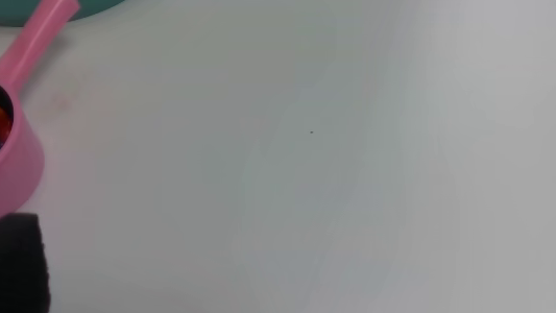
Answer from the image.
The saucepan near (8, 163) lies ahead of the gripper tips, along the gripper axis, by 22 centimeters.
Laterally, the saucepan near (8, 163) lies away from the gripper tips by 16 centimeters to the left.
